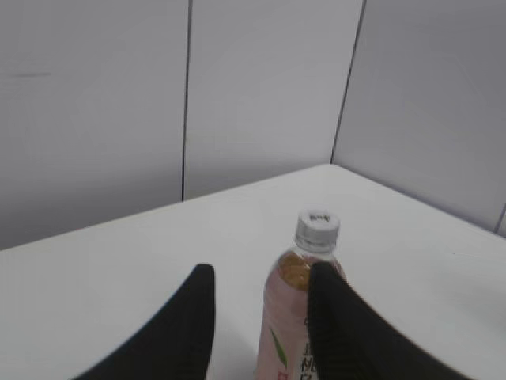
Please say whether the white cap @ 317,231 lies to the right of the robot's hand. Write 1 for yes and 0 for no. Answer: 1
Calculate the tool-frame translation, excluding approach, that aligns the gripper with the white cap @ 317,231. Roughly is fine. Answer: right 4 cm / down 4 cm
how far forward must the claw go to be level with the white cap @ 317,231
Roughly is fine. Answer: 11 cm
